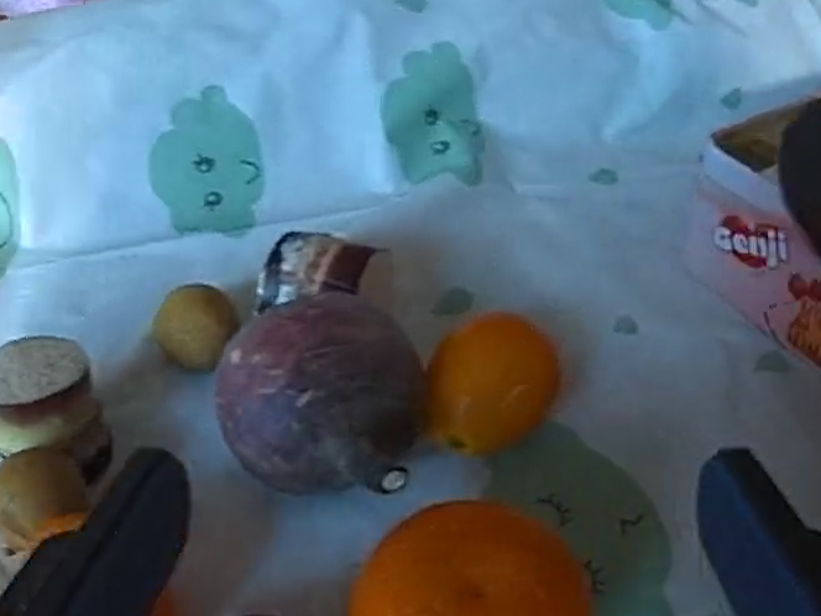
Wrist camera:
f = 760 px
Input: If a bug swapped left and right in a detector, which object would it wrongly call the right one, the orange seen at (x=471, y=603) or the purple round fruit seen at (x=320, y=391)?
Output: the purple round fruit
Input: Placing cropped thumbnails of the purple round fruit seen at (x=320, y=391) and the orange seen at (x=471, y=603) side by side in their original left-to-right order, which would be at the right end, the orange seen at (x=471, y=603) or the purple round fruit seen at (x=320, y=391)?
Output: the orange
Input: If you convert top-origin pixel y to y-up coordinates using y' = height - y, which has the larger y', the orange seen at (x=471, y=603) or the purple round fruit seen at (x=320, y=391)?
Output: the purple round fruit
